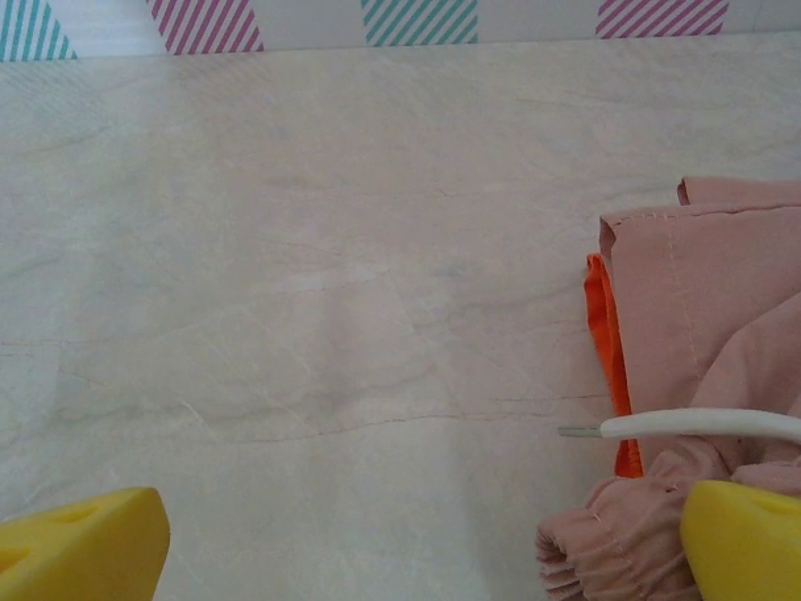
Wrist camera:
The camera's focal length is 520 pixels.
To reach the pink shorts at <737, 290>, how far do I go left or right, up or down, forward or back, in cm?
right: 9.2 / up: 1.4 / forward: 7.0
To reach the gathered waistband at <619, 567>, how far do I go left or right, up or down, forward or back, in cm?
right: 3.8 / down: 1.5 / forward: 0.0
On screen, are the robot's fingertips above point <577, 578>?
yes
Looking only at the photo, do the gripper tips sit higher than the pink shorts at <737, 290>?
no
